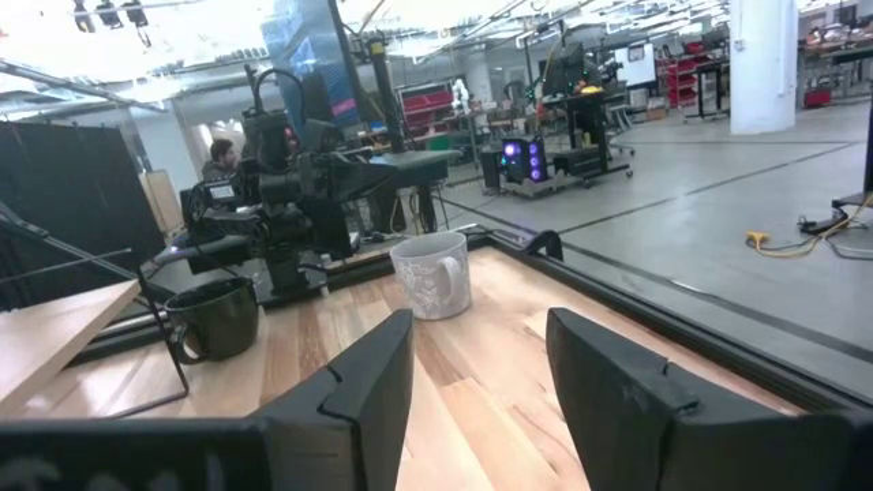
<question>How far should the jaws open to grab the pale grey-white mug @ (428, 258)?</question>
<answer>about 9.0cm</answer>
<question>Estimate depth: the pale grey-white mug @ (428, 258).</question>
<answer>about 54.2cm</answer>
